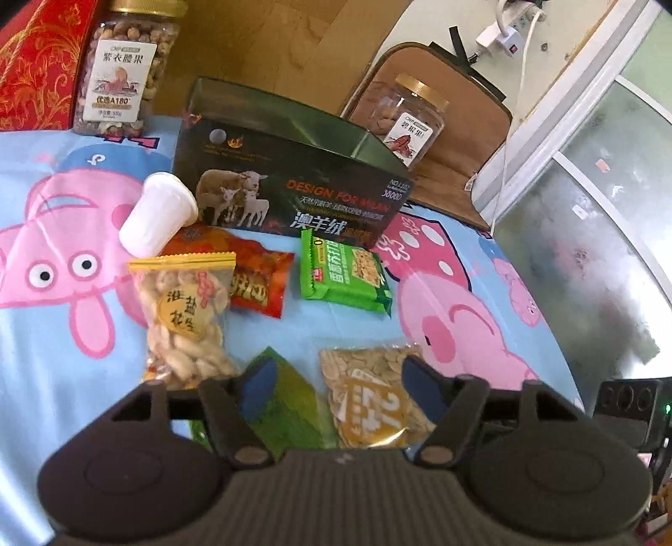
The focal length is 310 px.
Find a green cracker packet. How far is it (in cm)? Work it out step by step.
Location: (345, 273)
Endpoints: (300, 263), (386, 279)
Size in the image = √((386 - 300)² + (279 - 263)²) = 87 px
Physical size ≈ 7.1 cm
Distance = focal length × physical size / size in the image = 310 × 7.1 / 87 = 25.3 cm
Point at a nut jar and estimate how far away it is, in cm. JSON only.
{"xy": [126, 71], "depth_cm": 18.4}
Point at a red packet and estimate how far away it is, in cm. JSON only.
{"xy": [256, 273], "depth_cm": 19.5}
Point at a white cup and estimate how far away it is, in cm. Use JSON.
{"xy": [160, 214], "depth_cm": 16.3}
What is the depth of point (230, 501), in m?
0.045
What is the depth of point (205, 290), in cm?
14.8
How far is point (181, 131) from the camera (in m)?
0.160
